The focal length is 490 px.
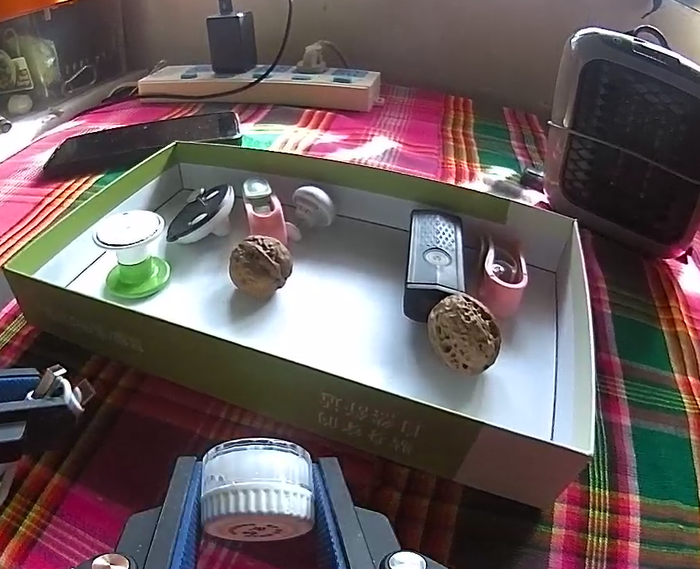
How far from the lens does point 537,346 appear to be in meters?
0.211

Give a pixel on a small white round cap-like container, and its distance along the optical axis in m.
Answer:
[254,489], 0.096 m

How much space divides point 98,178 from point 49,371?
0.232m

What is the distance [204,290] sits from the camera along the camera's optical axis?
0.739 ft

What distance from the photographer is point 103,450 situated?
15.4 cm

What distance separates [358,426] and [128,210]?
0.611ft

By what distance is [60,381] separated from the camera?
0.141m

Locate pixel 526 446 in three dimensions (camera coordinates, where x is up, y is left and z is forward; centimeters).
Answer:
(-4.6, -5.5, 13.5)

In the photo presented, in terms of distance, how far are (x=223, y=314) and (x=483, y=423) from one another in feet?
0.415

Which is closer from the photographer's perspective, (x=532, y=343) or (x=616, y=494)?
(x=616, y=494)

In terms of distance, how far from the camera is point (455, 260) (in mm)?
218

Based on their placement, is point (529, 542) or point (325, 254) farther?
point (325, 254)

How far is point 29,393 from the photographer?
13.7cm

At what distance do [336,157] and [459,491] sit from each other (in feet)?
0.841

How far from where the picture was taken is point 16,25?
44.0 cm

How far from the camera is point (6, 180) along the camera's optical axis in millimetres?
331

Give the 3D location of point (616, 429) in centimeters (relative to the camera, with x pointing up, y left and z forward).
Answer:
(-5.6, -11.8, 18.0)

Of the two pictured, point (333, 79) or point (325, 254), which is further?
point (333, 79)
